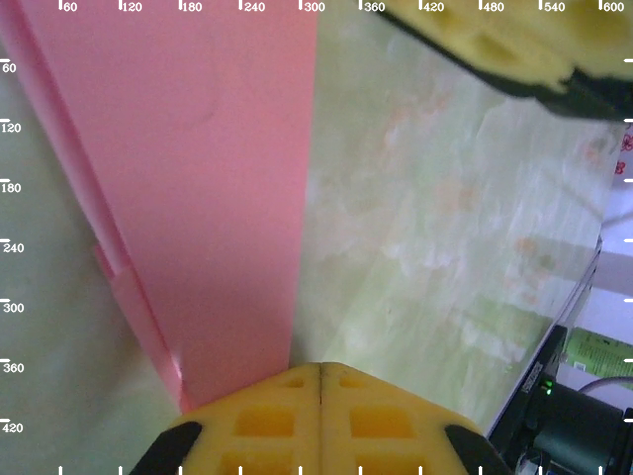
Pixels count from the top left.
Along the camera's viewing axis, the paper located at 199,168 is 61mm out.
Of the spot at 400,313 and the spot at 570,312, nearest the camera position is the spot at 400,313.
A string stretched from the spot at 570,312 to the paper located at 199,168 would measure 512mm.
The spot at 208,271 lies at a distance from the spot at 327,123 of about 39mm.
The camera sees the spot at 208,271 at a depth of 67mm.
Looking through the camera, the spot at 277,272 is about 79mm away.
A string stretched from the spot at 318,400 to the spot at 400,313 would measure 60mm.
